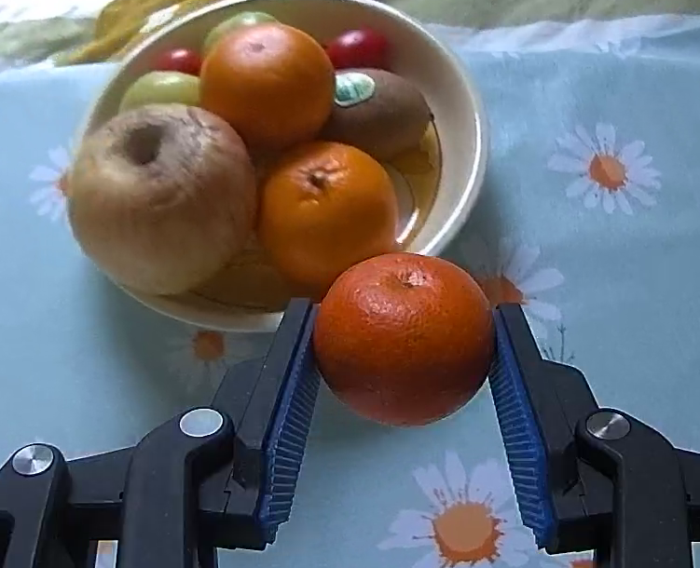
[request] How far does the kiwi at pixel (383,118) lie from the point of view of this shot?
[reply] 24.7 centimetres
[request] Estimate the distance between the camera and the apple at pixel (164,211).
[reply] 17.9 centimetres
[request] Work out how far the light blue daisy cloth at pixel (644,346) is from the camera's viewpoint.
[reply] 23.3 centimetres
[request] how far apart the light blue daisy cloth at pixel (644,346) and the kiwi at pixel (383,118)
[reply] 15.7 centimetres
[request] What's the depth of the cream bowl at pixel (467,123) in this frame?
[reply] 25.3 centimetres
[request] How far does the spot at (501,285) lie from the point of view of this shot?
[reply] 25.1 centimetres
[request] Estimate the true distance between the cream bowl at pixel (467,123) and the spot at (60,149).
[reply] 22.7 centimetres
